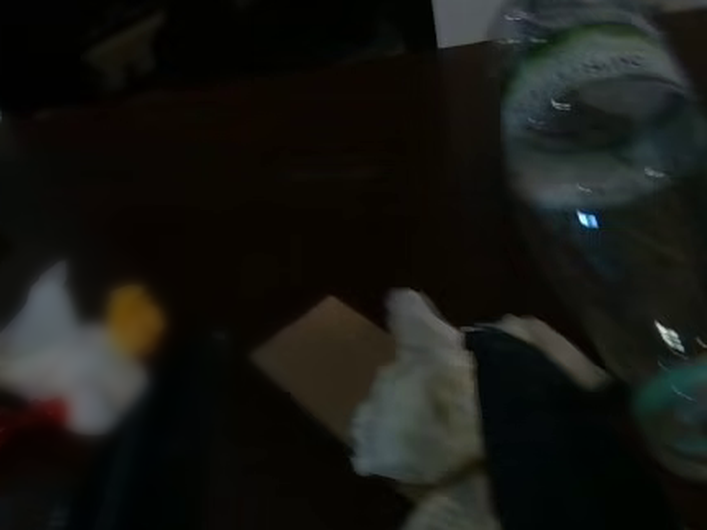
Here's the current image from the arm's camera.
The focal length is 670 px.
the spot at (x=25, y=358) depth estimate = 30.7 cm.
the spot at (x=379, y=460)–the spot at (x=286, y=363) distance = 10.3 cm.
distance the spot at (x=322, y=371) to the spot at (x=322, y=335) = 2.4 cm.
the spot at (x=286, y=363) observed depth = 30.8 cm.
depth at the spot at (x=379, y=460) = 21.4 cm.
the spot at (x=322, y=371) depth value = 29.9 cm.
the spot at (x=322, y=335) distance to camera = 31.9 cm.
